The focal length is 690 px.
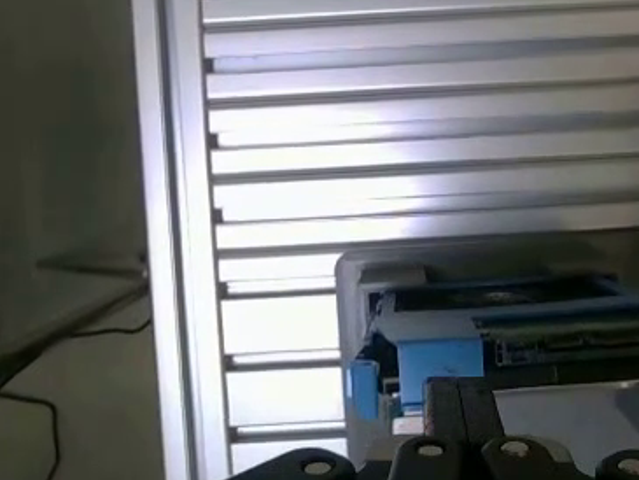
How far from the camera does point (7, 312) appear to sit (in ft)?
4.29

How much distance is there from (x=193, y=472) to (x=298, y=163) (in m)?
0.18

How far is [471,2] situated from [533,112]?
6.6cm

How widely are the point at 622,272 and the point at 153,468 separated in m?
1.12

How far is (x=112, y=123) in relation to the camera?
1.24 metres

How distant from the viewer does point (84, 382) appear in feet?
4.27

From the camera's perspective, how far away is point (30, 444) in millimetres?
1331

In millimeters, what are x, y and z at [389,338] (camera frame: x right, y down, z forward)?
(23, 31, 223)

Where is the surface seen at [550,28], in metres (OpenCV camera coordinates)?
(0.120, -0.110, 0.342)

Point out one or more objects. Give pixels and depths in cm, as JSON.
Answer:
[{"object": "disk", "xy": [520, 335], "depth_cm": 21.6}]

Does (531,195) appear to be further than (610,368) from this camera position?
Yes

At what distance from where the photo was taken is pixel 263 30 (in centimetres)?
36.3

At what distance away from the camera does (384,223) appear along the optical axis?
1.198 feet

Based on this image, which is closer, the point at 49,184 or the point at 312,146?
the point at 312,146

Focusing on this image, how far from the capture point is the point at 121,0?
1.21m

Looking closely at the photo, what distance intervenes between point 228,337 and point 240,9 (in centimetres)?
17.5

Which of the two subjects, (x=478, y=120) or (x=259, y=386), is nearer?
(x=478, y=120)

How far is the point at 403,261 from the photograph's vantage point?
0.36m
